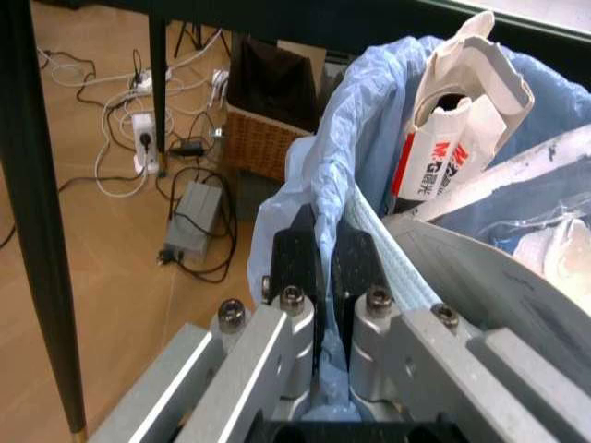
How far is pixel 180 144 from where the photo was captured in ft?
4.332

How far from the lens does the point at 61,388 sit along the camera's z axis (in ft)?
1.752

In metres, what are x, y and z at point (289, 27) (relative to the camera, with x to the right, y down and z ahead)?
(-0.003, -0.120, 0.244)

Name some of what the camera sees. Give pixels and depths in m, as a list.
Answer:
- power strip (145, 143): 1.114 m

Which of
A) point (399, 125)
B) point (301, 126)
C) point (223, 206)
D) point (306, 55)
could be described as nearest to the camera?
point (399, 125)

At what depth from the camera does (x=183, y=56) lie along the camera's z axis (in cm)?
177.3

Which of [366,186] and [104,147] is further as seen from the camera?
[104,147]

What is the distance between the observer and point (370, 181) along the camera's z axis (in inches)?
6.78

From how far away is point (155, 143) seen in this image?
3.668 feet

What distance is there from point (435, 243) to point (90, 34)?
2.203 meters

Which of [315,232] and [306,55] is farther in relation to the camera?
[306,55]

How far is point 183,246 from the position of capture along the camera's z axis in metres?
0.976

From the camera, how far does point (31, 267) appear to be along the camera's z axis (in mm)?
407

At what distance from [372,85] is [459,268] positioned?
7.5cm

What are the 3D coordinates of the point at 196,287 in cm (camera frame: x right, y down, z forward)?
(-30.9, 15.6, 95.1)

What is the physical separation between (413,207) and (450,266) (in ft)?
0.120

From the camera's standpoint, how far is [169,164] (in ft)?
4.082

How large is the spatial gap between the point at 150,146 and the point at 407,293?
3.886 feet
